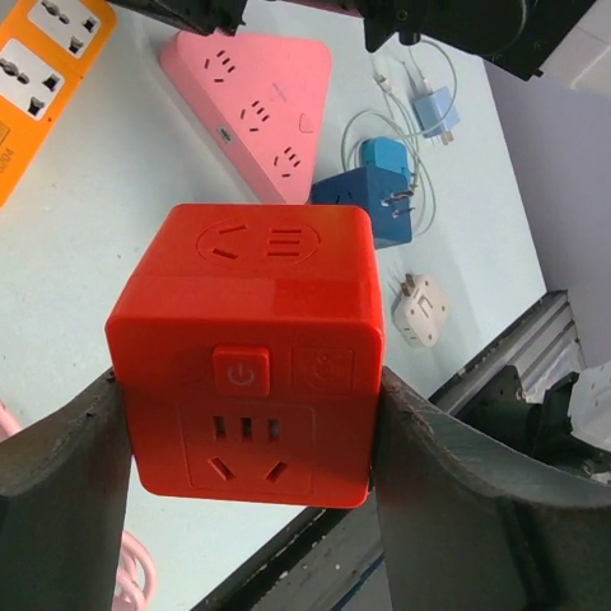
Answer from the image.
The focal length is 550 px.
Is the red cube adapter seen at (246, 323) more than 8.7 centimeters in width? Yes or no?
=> No.
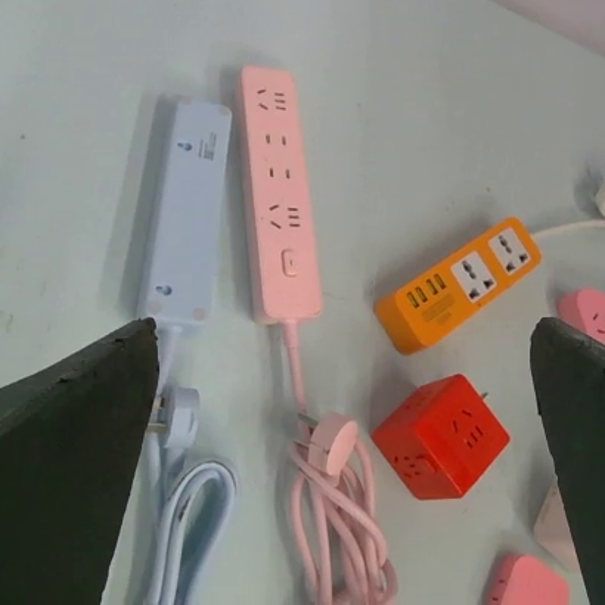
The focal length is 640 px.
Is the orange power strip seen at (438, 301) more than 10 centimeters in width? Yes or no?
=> No.
